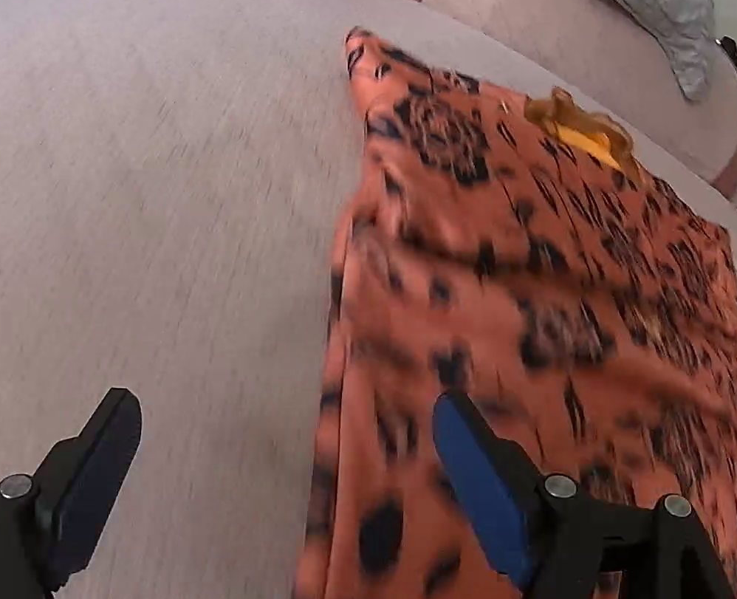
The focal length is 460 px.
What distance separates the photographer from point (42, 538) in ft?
0.177

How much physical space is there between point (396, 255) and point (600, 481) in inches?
6.27

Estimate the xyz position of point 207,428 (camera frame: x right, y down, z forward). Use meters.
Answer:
(-0.059, 0.049, 0.158)

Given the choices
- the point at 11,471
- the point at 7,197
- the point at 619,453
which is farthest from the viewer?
the point at 619,453

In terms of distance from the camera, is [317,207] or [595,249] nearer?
[317,207]

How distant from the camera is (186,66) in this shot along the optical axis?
253 mm

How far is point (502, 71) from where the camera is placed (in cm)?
45.3

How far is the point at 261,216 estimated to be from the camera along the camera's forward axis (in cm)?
21.6

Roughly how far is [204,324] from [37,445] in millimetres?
84

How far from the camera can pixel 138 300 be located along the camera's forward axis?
0.558 ft

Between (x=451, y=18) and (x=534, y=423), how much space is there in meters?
0.514

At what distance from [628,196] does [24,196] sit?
0.447m

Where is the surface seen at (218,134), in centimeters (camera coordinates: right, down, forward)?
(-8.2, -9.3, 23.4)

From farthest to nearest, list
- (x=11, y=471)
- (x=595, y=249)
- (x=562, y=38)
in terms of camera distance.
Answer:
(x=562, y=38)
(x=595, y=249)
(x=11, y=471)

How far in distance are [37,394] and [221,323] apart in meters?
0.082

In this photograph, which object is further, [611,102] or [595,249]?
[611,102]

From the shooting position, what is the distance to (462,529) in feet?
0.525

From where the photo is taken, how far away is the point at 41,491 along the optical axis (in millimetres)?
61

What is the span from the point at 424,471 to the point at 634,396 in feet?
0.534

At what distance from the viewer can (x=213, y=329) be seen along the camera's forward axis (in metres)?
0.179

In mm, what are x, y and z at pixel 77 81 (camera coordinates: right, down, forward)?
(-173, -134, 212)

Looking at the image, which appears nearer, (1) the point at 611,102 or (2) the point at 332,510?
(2) the point at 332,510

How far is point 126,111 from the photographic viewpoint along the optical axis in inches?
8.48
